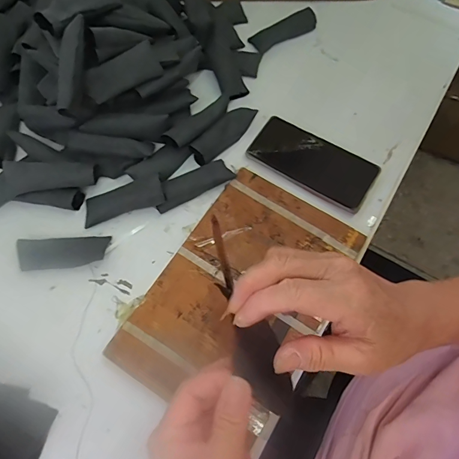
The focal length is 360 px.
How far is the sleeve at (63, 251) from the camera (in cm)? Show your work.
Edges: (16, 248), (109, 244)
Physical size ~ 10.9 cm
Size in the image = sqrt((109 - 16)**2 + (248 - 244)**2) = 93 px
Depth = focal length * physical size / size in the image = 360 * 10.9 / 93 = 42.2 cm
